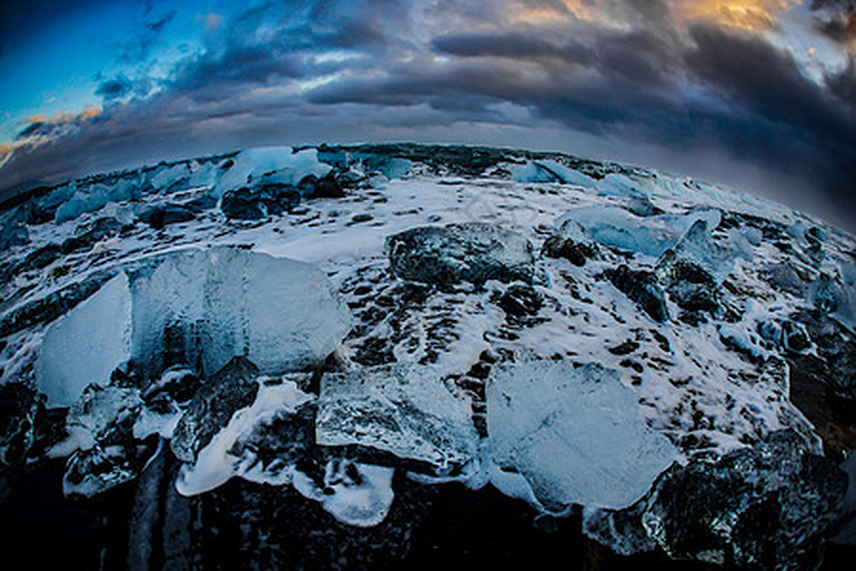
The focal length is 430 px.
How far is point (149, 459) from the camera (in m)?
0.999
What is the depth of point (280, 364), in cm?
120.8
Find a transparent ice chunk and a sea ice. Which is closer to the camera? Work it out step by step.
Transparent ice chunk: at (234, 313), depth ~ 123.6 cm
Sea ice: at (573, 434), depth ~ 96.1 cm
Depths: 96.1 < 123.6
Closer to the camera: sea ice
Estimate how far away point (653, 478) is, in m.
0.912
